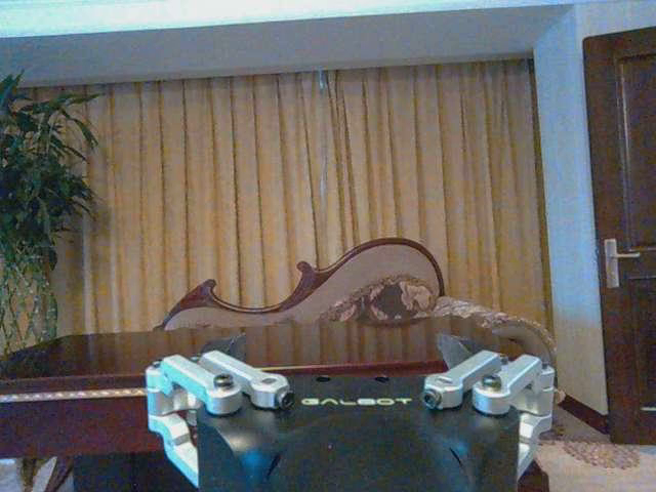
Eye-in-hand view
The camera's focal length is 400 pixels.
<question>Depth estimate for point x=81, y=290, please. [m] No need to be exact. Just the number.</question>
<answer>2.9</answer>
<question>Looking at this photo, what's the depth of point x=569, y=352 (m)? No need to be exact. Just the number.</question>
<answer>2.3</answer>
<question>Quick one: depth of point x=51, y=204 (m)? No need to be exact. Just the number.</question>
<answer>2.3</answer>
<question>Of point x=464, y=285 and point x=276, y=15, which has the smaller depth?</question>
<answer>point x=276, y=15</answer>
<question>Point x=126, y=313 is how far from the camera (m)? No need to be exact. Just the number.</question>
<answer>2.9</answer>
